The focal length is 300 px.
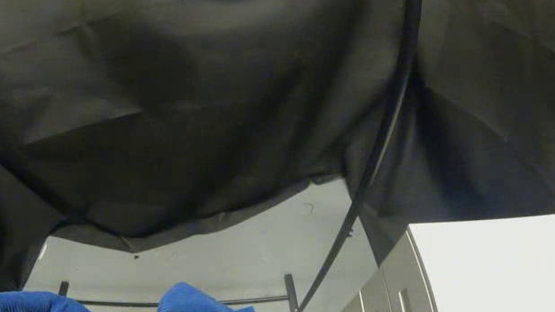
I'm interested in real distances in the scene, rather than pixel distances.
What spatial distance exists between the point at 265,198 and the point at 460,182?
27.01 inches

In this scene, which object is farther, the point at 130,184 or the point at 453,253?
the point at 130,184

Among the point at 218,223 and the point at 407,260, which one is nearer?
the point at 407,260

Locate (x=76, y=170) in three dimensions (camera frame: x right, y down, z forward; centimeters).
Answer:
(-55.8, 2.5, 66.7)

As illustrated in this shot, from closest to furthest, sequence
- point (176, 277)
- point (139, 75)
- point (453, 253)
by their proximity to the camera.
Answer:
point (453, 253) → point (139, 75) → point (176, 277)

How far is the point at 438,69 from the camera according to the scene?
0.72 meters

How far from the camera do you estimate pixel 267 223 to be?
1113 millimetres

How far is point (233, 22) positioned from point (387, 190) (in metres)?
0.87

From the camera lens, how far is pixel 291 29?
0.67 metres

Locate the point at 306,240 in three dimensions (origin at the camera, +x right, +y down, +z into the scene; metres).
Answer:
(0.123, 0.364, 1.076)

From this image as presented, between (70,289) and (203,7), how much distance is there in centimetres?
110.8

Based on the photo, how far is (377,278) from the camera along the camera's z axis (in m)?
0.48

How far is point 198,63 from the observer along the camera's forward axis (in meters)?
0.64

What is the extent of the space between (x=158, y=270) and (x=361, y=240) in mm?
825

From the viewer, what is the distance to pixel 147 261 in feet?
2.96

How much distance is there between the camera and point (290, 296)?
879mm

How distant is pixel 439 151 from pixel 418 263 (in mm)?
609

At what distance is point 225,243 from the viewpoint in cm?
102.2

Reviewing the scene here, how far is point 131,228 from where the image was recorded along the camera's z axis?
893mm

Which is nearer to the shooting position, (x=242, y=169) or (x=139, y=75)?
(x=139, y=75)

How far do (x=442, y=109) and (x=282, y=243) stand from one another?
786 millimetres

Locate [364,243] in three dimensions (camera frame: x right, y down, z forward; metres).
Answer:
(0.377, 0.393, 1.118)

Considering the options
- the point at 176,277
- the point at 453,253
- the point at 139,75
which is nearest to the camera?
the point at 453,253
